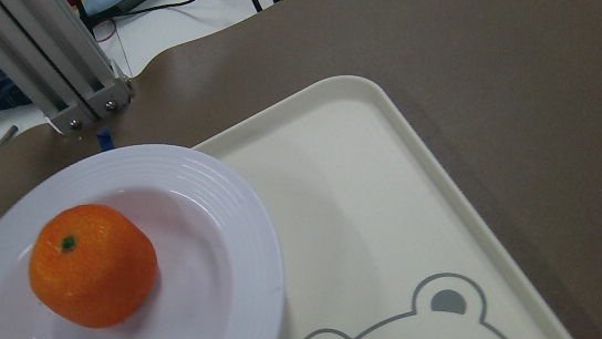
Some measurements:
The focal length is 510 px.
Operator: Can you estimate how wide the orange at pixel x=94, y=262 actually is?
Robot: 0.069 meters
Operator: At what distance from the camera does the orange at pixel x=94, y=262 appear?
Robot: 0.271 meters
